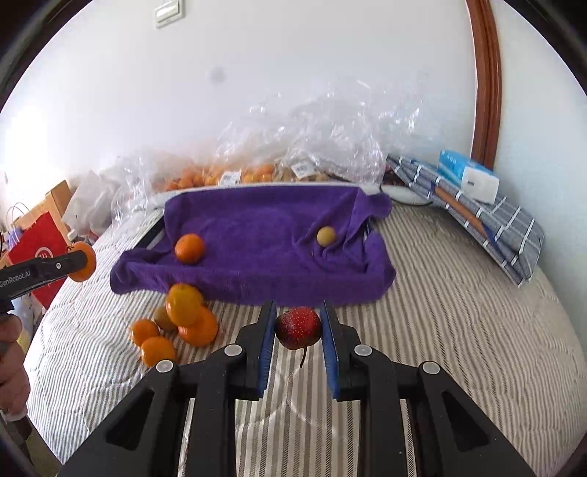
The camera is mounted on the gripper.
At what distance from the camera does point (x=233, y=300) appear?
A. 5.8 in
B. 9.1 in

B. 9.1 in

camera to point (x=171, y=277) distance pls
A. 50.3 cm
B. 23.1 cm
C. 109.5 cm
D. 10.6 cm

B. 23.1 cm

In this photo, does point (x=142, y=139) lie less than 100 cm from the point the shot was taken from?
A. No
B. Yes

B. Yes

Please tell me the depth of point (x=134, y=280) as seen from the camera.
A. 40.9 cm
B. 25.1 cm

B. 25.1 cm

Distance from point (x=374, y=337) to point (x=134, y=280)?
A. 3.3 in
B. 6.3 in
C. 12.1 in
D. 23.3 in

C. 12.1 in

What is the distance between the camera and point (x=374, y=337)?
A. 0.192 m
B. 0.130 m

A. 0.192 m

